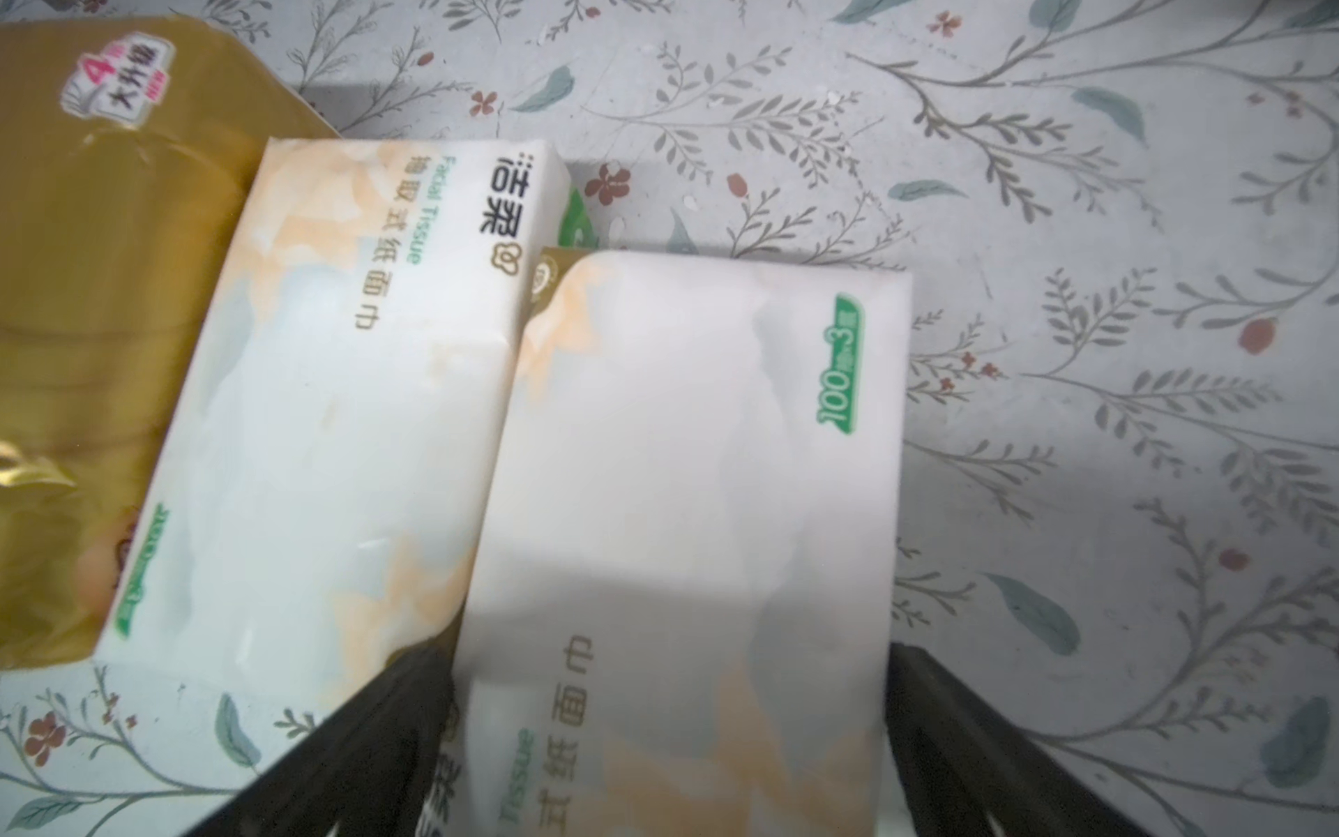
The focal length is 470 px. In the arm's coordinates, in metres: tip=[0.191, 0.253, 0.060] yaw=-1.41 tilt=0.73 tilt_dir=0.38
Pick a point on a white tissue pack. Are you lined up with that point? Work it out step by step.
White tissue pack: pixel (304, 542)
Where the gripper would land, going straight down: (666, 679)
Error right in the image ≈ -0.078 m
Error up in the image ≈ 0.025 m
Image right, in the arm's axes = (cos(yaw), sin(yaw)) = (cos(-1.41), sin(-1.41)) = (0.160, -0.987)
Image up, in the arm's axes = (-sin(yaw), cos(yaw)) = (0.987, 0.160)
Move = error right × image right + error up × image up = -0.078 × (0.160, -0.987) + 0.025 × (0.987, 0.160) = (0.012, 0.081) m
Goal = tip + move = (0.191, 0.253) + (0.012, 0.081) = (0.203, 0.334) m
Distance to move = √(0.012² + 0.081²) = 0.082 m
Lined up (within 0.02 m)? 0.082 ≥ 0.02, so no
